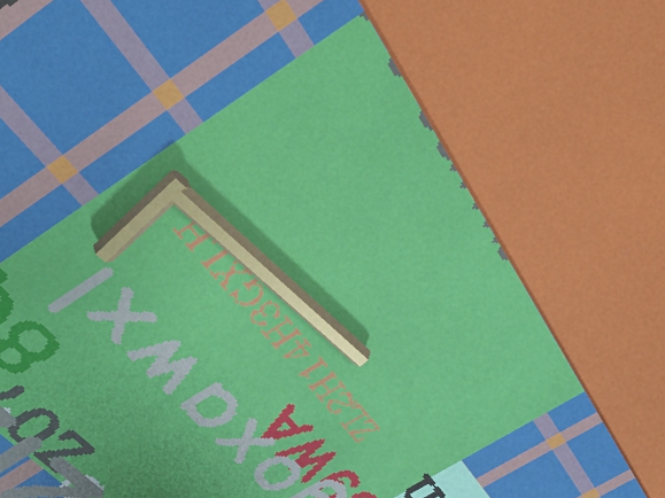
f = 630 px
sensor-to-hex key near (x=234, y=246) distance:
15.5 cm.
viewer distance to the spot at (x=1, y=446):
17.9 cm.
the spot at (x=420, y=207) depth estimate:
16.2 cm.
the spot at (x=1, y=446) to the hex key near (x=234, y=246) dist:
9.3 cm.
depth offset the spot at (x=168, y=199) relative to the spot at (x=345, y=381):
-3.5 cm.
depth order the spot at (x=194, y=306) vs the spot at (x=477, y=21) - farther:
The spot at (x=194, y=306).
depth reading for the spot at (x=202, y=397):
17.9 cm.
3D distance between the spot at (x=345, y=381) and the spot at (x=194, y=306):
4.9 cm.
